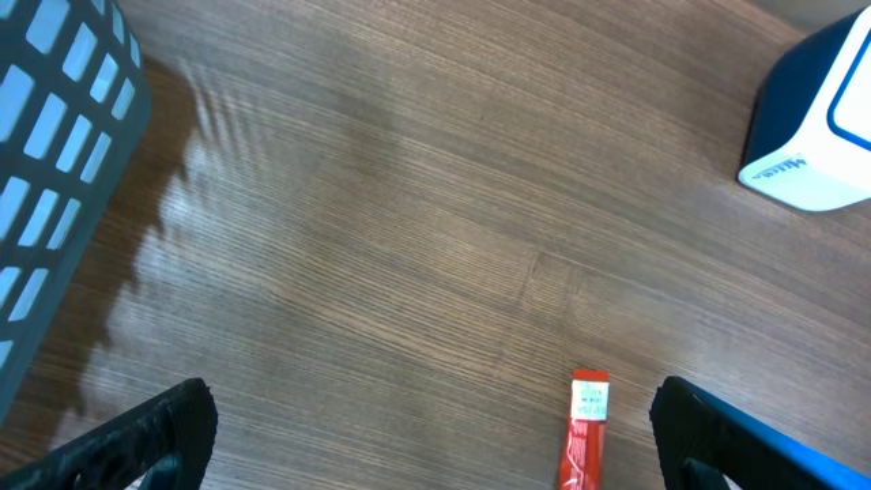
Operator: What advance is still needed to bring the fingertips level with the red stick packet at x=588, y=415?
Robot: 15.2 cm
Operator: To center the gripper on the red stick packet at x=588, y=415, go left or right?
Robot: right
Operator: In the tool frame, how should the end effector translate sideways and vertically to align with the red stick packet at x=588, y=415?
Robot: right 10.7 cm, then down 16.8 cm
